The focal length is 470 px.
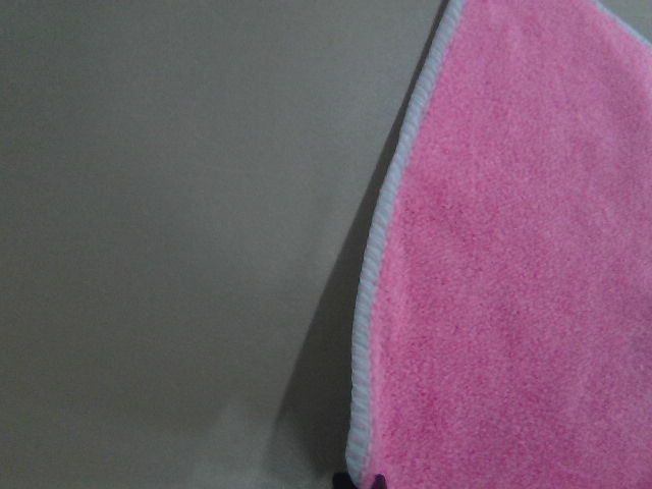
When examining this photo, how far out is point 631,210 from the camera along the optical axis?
0.722ft

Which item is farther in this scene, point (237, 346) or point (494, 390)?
point (494, 390)

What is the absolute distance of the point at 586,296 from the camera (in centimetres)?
21.3

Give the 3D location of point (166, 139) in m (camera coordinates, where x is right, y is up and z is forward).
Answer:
(-0.054, 0.037, 0.161)

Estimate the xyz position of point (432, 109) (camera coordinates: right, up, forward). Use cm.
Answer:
(4.3, 5.6, 19.2)

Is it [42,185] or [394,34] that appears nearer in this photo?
[42,185]

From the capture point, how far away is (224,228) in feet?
0.55

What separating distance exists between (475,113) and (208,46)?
0.11m

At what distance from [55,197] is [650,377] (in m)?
0.26

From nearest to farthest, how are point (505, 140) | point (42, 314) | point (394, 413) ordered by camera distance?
point (42, 314) < point (394, 413) < point (505, 140)

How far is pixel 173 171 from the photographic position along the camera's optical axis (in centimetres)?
16.1

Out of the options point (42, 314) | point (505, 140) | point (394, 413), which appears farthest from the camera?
point (505, 140)

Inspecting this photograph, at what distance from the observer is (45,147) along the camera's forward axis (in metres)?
0.15

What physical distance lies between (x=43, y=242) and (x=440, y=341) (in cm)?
14.6

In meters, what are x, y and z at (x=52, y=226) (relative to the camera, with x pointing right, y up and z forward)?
(-0.086, 0.006, 0.149)

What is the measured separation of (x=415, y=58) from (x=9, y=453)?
0.20 m

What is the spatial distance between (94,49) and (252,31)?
54 millimetres

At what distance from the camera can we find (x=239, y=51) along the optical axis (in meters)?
0.17

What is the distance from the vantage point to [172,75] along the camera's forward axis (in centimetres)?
16.2

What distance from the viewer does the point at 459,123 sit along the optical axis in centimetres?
19.6

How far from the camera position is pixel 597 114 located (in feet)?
0.71

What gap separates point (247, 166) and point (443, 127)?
0.271ft

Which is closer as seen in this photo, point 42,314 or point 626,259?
point 42,314
